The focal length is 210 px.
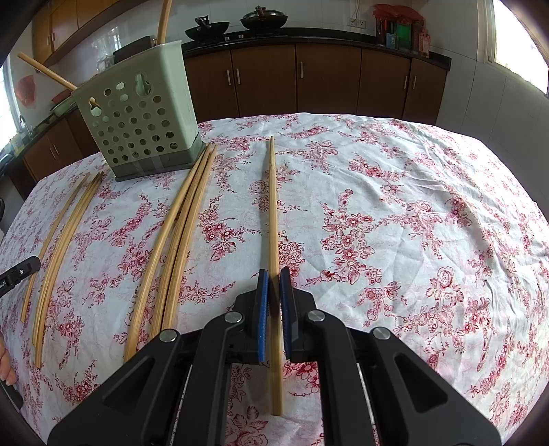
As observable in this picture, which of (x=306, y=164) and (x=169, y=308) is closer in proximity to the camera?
(x=169, y=308)

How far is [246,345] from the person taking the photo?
0.213 feet

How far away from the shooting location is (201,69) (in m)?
0.99

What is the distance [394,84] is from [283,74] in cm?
76.3

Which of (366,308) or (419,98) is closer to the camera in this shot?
(366,308)

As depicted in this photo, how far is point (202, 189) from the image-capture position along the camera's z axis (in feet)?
0.63

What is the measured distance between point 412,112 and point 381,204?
63.35 inches

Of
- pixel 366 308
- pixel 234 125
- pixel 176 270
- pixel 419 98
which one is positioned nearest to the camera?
pixel 366 308

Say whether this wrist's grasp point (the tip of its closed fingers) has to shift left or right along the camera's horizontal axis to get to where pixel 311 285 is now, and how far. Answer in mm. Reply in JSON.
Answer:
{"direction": "right", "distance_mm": 23}

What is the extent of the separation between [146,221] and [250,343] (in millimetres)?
161

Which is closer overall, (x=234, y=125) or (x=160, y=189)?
(x=160, y=189)

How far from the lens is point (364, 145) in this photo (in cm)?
24.2

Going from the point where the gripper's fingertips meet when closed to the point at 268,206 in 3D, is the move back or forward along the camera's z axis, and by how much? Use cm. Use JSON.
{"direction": "forward", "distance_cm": 4.8}

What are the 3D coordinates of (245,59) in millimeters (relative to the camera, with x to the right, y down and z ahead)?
(-171, -965, 973)

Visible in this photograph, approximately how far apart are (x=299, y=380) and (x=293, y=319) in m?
0.05

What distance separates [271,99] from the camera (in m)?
1.19

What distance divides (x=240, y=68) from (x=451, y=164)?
1.25m

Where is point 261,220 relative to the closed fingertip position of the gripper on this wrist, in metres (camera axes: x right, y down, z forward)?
(-0.011, -0.038, 0.037)

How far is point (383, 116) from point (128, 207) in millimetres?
1604

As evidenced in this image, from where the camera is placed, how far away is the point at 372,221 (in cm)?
15.9

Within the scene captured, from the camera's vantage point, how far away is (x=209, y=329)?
0.221 feet

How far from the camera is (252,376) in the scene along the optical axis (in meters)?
0.09

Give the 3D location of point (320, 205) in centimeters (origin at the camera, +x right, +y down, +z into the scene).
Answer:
(3.9, -1.5, 17.5)

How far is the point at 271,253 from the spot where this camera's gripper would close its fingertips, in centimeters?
2.1

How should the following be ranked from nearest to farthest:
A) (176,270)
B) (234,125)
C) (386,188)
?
(176,270) < (386,188) < (234,125)

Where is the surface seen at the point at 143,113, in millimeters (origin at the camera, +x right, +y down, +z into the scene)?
(-133, -112, 165)

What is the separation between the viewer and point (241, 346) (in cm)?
6.4
